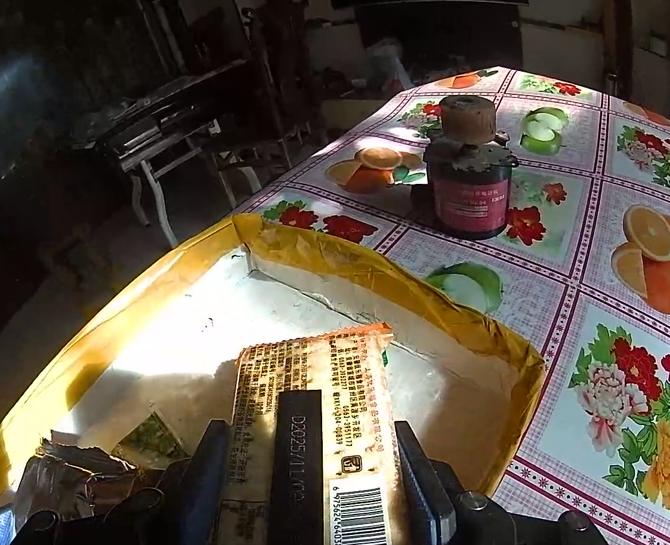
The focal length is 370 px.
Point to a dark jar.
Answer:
[471, 184]

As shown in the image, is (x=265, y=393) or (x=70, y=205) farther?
(x=70, y=205)

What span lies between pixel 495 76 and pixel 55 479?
54.6cm

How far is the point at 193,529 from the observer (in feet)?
0.213

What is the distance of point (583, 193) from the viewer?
0.777 feet

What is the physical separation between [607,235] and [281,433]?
0.818ft

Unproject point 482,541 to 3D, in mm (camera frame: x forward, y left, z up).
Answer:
(56, -32, -53)

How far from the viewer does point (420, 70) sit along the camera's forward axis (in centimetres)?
200.7

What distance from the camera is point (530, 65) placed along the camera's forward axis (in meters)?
1.690

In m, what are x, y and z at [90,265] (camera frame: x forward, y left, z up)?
(1.617, 1.270, 0.086)

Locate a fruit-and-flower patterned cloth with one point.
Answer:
[641,279]

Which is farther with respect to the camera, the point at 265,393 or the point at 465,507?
the point at 265,393

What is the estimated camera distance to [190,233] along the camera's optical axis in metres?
1.851

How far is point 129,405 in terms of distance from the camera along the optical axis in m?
0.175

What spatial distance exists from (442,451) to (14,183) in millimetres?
2859

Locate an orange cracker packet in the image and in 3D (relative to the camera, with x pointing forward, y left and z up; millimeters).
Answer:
(312,399), at (117, 7, -42)

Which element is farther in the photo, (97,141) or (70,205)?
(70,205)

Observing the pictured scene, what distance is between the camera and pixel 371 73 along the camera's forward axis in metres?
2.101

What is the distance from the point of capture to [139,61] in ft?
7.805

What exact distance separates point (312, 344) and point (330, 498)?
0.063 metres
